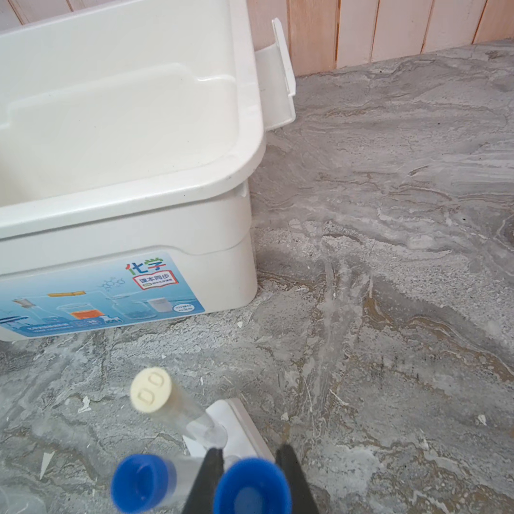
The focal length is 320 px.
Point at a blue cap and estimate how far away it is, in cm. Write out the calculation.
Position in the image: (252, 500)
Endpoints: (213, 505), (291, 505)
Size in the image = 291 - 213 = 78 px
Actual size ~ 1.7 cm
Distance = focal length * actual size / size in the image = 320 * 1.7 / 78 = 7.0 cm
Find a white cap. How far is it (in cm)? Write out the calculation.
Position in the image: (150, 389)
Endpoints: (132, 383), (169, 396)
Size in the image = sqrt((169 - 132)**2 + (396 - 383)**2) = 39 px
Actual size ~ 1.5 cm
Distance = focal length * actual size / size in the image = 320 * 1.5 / 39 = 12.3 cm
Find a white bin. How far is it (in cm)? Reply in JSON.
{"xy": [29, 184], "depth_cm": 39.3}
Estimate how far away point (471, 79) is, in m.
0.413
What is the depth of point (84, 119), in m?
0.345
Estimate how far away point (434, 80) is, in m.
0.425
